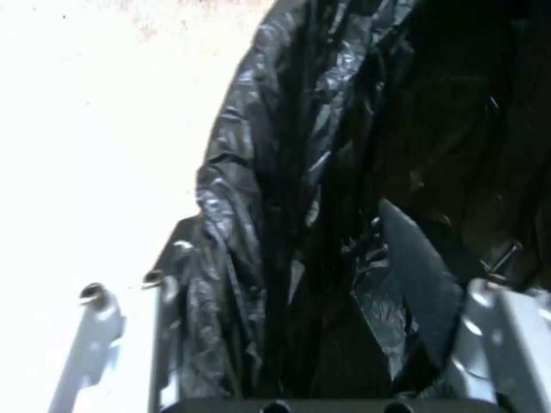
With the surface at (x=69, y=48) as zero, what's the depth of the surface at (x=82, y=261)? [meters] -0.123m.
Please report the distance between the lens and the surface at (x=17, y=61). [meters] 0.506m.
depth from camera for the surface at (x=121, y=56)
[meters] 0.466m.
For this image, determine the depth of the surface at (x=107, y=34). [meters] 0.487m.
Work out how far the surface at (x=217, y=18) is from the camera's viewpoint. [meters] 0.456m.
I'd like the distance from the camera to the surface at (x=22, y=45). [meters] 0.516m.
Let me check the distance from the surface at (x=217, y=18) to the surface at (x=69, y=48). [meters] 0.274m.
